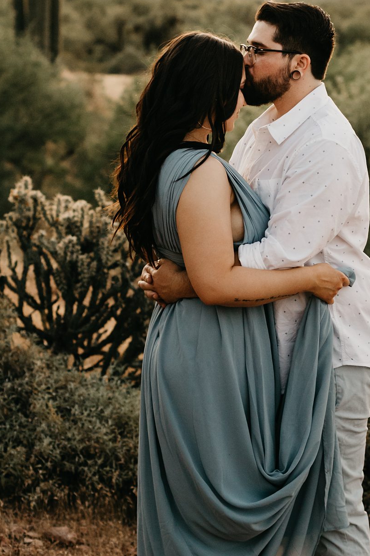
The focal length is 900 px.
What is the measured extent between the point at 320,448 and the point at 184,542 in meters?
0.51

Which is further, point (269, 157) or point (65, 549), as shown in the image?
point (65, 549)

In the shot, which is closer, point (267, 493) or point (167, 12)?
point (267, 493)

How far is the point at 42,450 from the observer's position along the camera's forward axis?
445 centimetres

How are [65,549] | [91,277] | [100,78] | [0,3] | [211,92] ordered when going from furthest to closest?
[0,3], [100,78], [91,277], [65,549], [211,92]

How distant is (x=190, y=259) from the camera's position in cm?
266

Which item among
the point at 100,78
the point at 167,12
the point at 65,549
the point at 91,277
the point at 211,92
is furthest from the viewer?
the point at 167,12

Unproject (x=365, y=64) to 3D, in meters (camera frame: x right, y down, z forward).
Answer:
(2.68, -3.18, 13.08)

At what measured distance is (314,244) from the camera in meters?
2.70

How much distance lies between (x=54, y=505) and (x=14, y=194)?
2.04 m

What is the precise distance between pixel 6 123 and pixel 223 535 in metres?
11.0

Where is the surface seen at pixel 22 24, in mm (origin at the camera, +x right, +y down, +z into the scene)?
(-3186, -4968, 17567)

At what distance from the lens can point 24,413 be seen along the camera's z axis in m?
4.76

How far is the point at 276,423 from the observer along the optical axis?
2924 mm

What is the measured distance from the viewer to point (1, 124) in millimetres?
13040

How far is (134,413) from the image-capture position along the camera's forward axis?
476cm

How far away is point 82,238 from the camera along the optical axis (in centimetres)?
564

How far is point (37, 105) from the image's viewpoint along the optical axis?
13.7 m

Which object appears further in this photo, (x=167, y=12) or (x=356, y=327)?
(x=167, y=12)

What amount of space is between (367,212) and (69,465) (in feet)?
7.22

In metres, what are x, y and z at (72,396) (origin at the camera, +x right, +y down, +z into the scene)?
(-0.57, 0.60, 4.78)

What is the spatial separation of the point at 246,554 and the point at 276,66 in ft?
5.06

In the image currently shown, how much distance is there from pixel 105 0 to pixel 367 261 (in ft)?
153
